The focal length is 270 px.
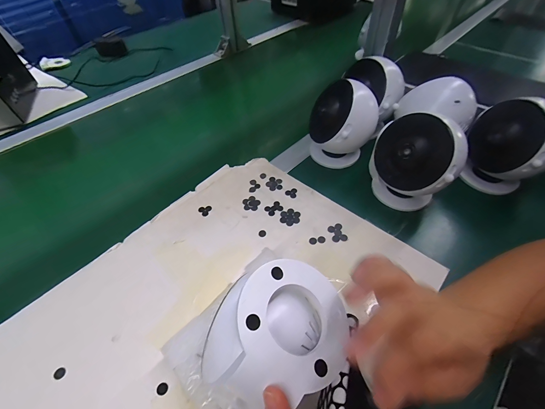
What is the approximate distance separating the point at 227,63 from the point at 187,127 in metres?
0.394

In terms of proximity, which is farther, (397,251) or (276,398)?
(397,251)

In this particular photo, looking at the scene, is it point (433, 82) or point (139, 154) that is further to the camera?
point (139, 154)

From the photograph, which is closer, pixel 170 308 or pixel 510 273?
pixel 510 273

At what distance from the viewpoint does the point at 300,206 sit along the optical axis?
15.83 inches

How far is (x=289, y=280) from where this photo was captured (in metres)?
0.202

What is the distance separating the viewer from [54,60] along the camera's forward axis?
2.543 feet

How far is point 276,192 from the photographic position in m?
0.421

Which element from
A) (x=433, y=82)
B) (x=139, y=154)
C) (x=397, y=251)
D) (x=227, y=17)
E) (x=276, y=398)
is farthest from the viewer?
(x=139, y=154)

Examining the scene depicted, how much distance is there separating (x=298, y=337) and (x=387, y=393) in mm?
68

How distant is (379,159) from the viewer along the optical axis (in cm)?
36.7

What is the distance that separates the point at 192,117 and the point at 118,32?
524mm

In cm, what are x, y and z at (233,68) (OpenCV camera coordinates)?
(-19.4, -67.8, 136.4)

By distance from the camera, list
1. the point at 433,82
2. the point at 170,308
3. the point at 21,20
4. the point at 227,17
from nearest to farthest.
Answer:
1. the point at 170,308
2. the point at 433,82
3. the point at 227,17
4. the point at 21,20

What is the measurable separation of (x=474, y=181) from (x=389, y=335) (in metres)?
0.395

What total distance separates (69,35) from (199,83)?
570mm

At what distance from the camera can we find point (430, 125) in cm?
33.1

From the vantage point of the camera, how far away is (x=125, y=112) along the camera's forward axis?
50.84 inches

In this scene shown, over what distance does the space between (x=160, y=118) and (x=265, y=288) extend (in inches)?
56.35

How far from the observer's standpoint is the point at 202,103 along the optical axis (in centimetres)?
144.5

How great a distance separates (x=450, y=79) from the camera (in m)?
0.379

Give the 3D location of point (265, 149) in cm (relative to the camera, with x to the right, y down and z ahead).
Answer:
(-4.3, -32.8, 164.1)

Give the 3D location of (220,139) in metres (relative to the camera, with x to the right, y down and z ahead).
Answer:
(-0.304, -0.378, 1.590)
